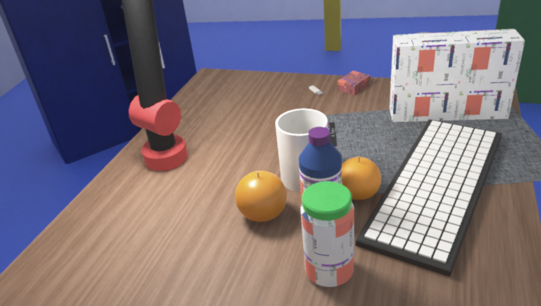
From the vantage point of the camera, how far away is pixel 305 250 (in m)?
0.62

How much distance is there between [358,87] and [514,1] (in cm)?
178.8

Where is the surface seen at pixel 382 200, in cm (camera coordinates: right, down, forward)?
(17.1, 7.3, 74.6)

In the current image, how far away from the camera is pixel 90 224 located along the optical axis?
785mm

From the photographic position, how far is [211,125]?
3.308ft

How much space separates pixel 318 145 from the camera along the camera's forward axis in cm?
67.5

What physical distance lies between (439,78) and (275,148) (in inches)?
12.90

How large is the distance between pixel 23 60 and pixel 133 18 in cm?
178.9

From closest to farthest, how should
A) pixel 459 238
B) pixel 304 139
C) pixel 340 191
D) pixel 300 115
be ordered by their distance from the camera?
pixel 340 191 < pixel 459 238 < pixel 304 139 < pixel 300 115

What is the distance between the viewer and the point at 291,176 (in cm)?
79.2

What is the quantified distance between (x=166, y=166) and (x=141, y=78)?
0.17 m

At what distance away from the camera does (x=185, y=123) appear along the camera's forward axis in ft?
3.37

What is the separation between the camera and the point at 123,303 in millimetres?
645

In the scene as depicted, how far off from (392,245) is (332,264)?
108mm

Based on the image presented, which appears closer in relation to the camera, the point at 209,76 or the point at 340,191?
the point at 340,191

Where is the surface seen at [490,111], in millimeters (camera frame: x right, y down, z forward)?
(415, -79, 921)

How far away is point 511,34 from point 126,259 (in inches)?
29.61

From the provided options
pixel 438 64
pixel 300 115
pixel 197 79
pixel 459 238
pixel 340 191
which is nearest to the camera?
pixel 340 191

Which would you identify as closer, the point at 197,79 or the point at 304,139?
the point at 304,139

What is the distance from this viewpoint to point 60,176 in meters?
2.50

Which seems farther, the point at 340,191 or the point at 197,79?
the point at 197,79

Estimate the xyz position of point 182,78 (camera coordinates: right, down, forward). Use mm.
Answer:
(-473, -405, 2630)

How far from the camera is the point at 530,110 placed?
260.5 centimetres
